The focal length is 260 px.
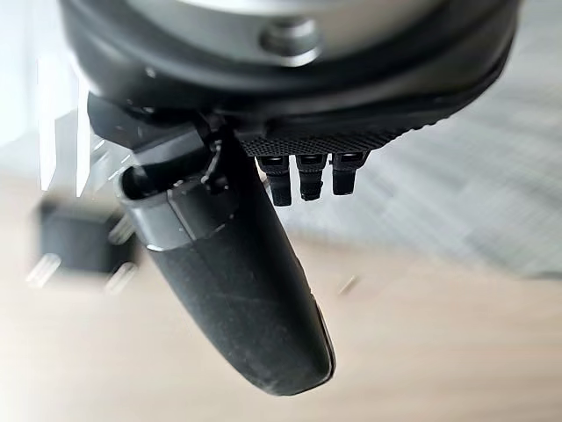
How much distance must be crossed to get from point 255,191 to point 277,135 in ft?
0.049

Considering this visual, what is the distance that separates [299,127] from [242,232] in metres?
0.029

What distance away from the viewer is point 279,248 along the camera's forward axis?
7.9 centimetres

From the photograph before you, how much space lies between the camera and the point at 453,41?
0.047 m

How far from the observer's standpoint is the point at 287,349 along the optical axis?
0.283ft

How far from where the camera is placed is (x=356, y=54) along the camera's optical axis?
0.152ft

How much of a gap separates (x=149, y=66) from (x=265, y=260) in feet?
0.166

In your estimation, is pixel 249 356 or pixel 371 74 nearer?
pixel 371 74

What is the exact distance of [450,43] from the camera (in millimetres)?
47

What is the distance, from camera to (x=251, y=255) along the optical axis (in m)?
0.071

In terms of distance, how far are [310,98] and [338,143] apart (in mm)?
24

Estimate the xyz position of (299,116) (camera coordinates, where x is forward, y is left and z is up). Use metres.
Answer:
(0.056, -0.004, 0.022)

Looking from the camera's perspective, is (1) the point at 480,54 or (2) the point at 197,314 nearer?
(1) the point at 480,54

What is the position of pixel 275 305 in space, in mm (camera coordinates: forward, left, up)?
(78, 2, -25)

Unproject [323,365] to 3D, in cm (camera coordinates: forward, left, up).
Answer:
(9.8, -1.6, -5.4)

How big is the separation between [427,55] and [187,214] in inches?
2.23

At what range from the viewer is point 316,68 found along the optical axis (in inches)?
1.87

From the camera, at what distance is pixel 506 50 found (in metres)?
0.059

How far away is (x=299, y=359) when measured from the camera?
0.297 ft
